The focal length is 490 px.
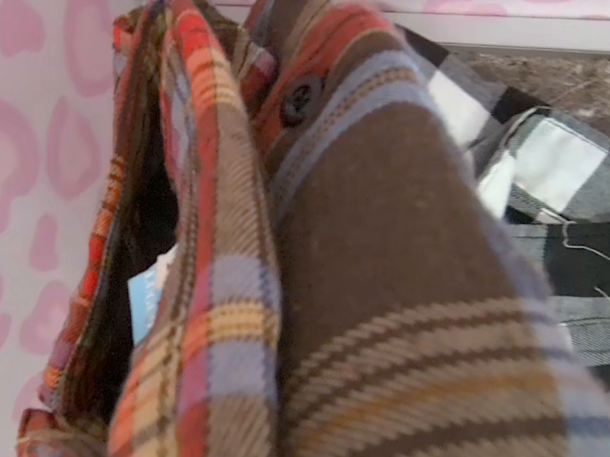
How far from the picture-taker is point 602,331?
28.6cm

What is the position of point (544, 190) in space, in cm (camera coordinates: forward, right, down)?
(31.1, 13.6, -1.8)

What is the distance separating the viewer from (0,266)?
29.8 cm

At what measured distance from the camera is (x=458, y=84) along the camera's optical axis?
0.337 metres

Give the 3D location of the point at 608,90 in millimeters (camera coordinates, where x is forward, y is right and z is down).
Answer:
(347, 186, -77)

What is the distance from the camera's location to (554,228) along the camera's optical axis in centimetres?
30.2

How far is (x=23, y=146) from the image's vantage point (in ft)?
0.980

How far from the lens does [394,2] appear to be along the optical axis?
36.5 cm

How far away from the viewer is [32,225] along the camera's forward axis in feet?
1.050

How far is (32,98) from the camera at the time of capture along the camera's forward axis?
0.301m

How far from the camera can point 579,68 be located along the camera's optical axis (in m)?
0.353
